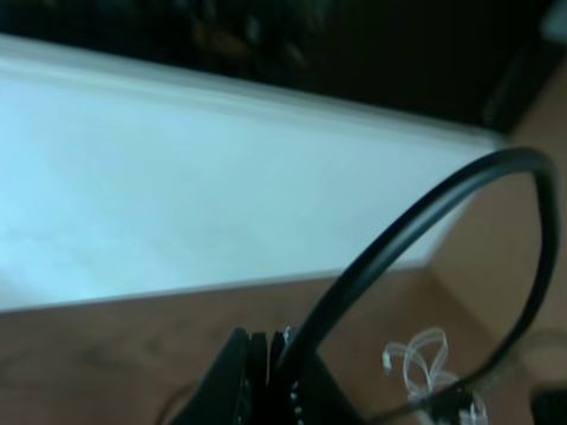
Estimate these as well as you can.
the point at (297,345) depth (from camera): 7.4 cm
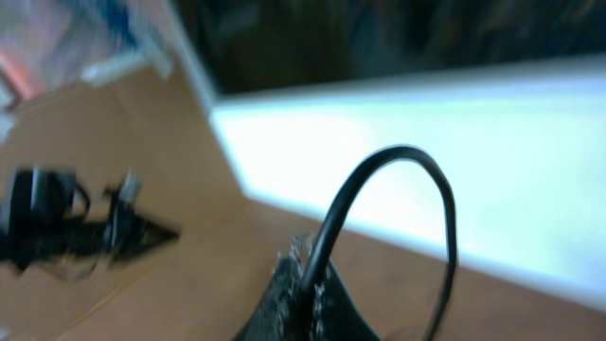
the point at (58,300) depth (from camera): 87.2 cm
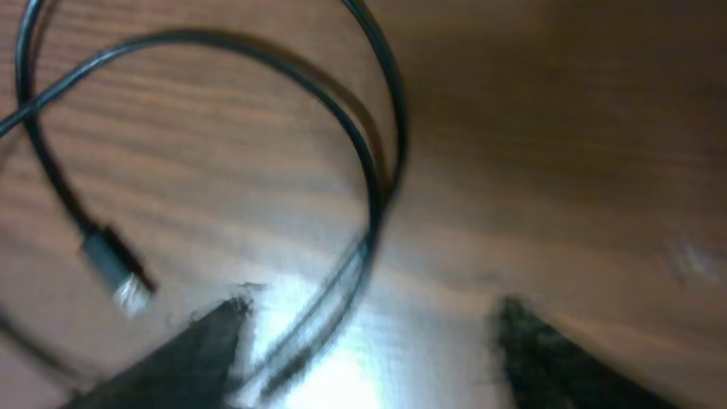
the point at (525,232) depth (from camera): 14.9 cm
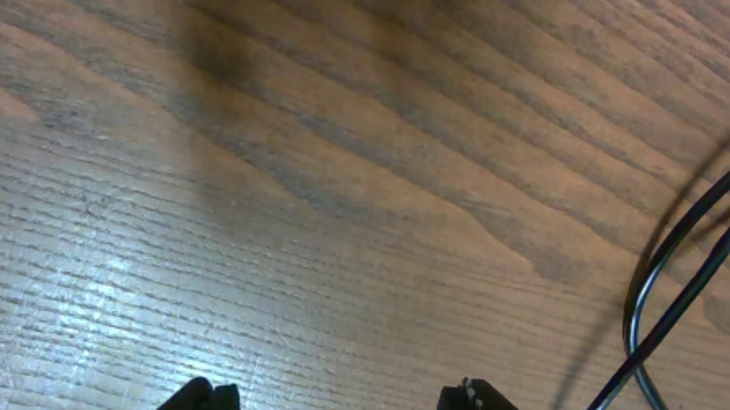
the point at (463,12) depth (from camera): 16.2 cm
